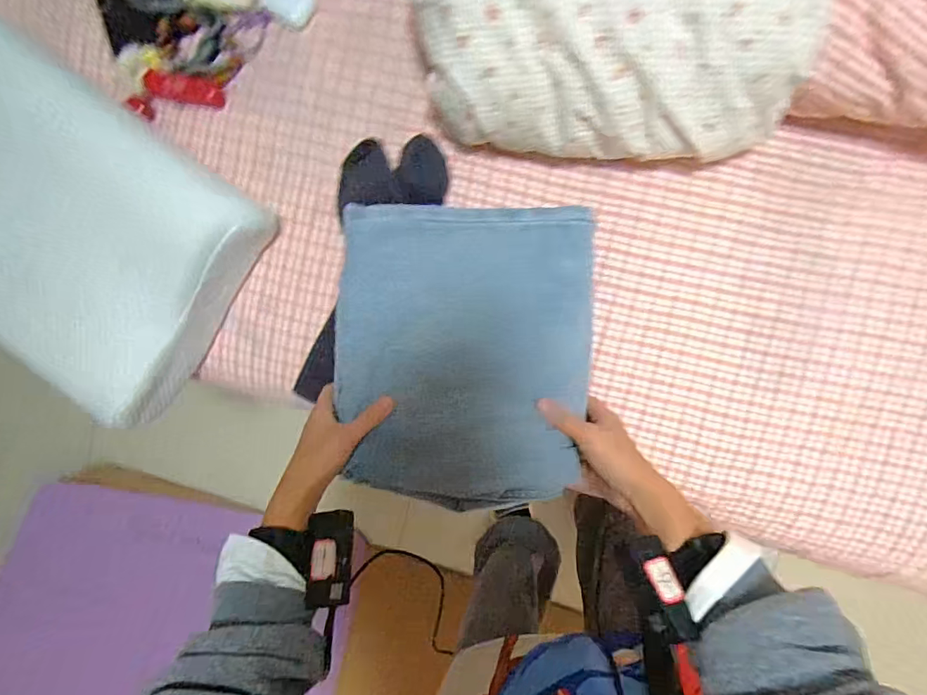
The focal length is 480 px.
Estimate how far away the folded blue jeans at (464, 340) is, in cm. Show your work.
Endpoints: (464, 208), (464, 511)
Physical size ≈ 29.5 cm
Size in the image = 511 - 208 = 303 px
Depth = focal length × physical size / size in the image = 480 × 29.5 / 303 = 46.7 cm
